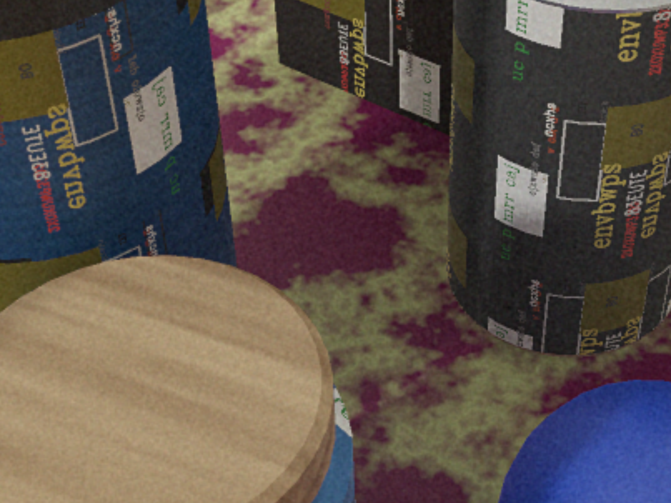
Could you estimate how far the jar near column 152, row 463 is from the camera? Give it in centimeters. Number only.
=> 24.4
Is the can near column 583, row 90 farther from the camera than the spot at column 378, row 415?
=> No.
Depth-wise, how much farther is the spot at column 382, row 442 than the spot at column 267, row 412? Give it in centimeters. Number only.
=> 12.2
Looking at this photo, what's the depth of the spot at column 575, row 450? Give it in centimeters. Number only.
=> 29.2
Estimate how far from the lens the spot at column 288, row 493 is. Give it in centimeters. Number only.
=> 24.2
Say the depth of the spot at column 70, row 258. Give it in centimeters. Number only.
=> 28.6
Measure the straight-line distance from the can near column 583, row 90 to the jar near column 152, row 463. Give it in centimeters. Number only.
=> 13.4
